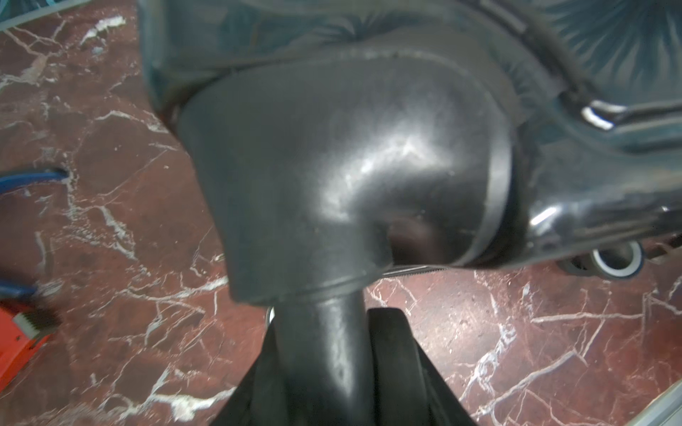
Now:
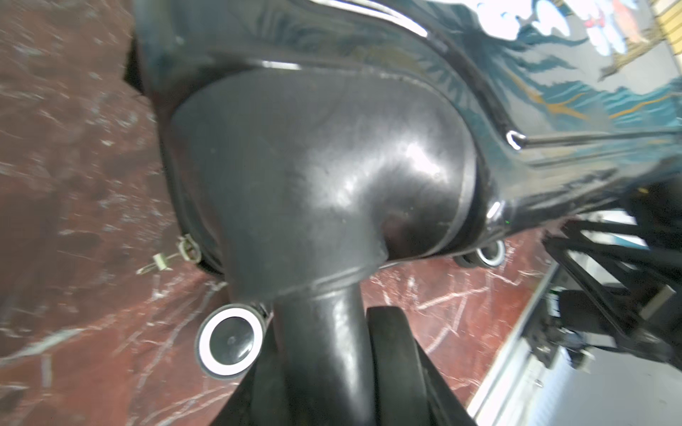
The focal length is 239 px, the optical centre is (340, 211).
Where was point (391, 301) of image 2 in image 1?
[497, 306]
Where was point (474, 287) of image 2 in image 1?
[620, 310]
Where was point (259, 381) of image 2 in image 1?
on the gripper
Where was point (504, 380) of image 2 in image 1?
out of view
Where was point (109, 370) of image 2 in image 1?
[250, 312]
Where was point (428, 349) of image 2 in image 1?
[543, 370]
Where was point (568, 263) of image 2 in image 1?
out of view
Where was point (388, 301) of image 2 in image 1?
[494, 306]
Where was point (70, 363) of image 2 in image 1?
[227, 301]
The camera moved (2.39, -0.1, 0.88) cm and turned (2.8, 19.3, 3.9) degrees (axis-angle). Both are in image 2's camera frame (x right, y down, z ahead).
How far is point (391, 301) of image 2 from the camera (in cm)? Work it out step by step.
In image 1: (497, 306)
Lens distortion: small
With the camera's turn undone = (497, 306) rotated by (-2.8, -19.3, -3.9) degrees = (407, 298)
Parallax in x = 407 - 391 = 16 px
Pixels from centre = 407 - 340 = 67 px
Depth = (focal length * move right - pixels from centre * move ahead) / parallax = (239 * 2.39 - 67 * 0.88) / 16 = (571.21 - 58.96) / 16 = 512.25 / 16 = 32.0 cm
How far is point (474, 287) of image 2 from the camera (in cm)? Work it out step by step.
In image 1: (620, 310)
Lens distortion: small
With the camera's turn undone = (620, 310) rotated by (-2.8, -19.3, -3.9) degrees = (486, 284)
Parallax in x = 486 - 474 = 12 px
Pixels from centre = 486 - 340 = 146 px
Depth = (focal length * move right - pixels from centre * move ahead) / parallax = (239 * 2.39 - 146 * 0.88) / 12 = (571.21 - 128.48) / 12 = 442.73 / 12 = 36.9 cm
